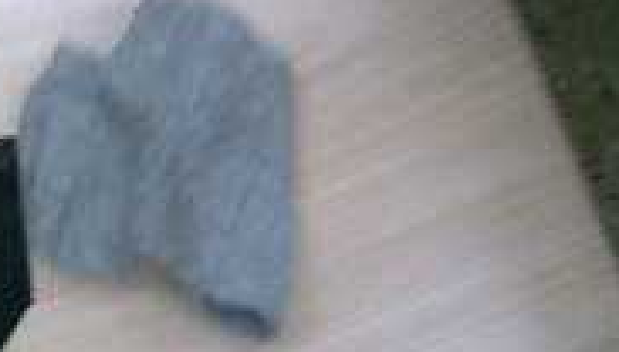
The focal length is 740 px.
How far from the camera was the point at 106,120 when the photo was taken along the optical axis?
0.736ft

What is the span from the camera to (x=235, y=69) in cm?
22.1

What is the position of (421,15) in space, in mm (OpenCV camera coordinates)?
(36, -53, 242)

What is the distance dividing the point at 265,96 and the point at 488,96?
0.249 ft

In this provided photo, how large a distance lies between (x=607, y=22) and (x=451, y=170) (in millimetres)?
66

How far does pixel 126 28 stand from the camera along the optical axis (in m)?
0.23

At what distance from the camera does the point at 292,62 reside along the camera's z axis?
9.36 inches

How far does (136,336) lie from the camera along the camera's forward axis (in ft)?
0.76

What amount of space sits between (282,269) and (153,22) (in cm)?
8.4

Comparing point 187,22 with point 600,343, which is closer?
point 187,22

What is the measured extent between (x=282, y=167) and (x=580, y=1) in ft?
0.32

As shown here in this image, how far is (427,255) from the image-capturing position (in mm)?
240

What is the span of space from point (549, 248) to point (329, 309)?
75mm

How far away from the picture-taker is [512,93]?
244 millimetres

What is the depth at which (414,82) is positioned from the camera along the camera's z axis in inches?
9.49

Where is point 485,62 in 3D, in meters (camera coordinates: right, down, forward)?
(0.058, -0.037, 0.243)

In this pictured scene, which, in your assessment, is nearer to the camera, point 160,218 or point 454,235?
point 160,218

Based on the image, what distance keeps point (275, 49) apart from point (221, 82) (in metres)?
0.03

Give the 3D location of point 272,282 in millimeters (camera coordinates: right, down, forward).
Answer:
(-11, 31, 217)

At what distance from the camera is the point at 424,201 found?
240mm

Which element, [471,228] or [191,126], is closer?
[191,126]
